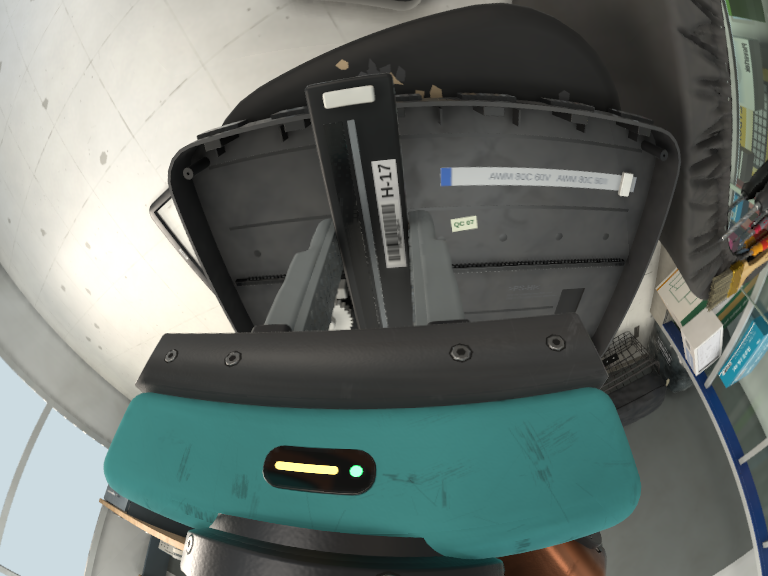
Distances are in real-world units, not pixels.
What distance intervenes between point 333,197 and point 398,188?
0.026 meters

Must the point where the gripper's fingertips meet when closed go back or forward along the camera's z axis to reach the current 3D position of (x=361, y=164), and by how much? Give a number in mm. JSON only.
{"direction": "back", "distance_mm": 38}

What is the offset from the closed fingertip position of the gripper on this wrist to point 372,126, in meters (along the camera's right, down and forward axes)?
(0.000, -0.031, -0.047)

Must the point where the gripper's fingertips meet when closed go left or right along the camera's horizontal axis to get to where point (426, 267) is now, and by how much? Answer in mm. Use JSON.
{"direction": "right", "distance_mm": 18}

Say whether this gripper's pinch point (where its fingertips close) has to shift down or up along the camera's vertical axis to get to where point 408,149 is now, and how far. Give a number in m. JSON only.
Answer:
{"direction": "up", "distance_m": 0.076}

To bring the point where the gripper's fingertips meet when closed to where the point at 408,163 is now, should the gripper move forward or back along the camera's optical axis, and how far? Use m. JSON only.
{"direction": "forward", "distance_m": 0.073}

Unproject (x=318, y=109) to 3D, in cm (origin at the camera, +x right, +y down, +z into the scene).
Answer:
(-2.4, -6.4, 9.9)

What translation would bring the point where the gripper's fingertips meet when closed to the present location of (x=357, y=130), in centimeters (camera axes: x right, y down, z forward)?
(-0.6, -3.0, -4.6)

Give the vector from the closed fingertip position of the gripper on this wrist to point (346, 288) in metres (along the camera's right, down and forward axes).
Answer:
(-0.015, 0.027, 0.008)

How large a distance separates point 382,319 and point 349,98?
0.108 metres

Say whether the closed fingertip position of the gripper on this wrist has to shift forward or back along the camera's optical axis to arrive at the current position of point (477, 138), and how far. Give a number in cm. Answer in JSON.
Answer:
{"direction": "forward", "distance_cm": 5.8}

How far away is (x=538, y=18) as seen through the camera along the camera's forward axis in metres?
0.147

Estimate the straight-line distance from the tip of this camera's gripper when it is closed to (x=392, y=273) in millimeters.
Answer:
22

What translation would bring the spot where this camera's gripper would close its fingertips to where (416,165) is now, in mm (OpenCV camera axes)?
(28, -66, 74)

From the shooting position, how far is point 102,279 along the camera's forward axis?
0.915 metres

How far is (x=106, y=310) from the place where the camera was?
103.3 centimetres

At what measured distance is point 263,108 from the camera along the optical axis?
0.199 meters

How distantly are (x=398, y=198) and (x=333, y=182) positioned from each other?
0.027 metres

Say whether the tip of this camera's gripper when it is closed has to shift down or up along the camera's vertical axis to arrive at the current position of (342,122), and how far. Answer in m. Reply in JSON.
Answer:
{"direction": "up", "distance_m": 0.033}

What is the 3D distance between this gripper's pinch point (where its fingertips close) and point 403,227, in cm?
2.4
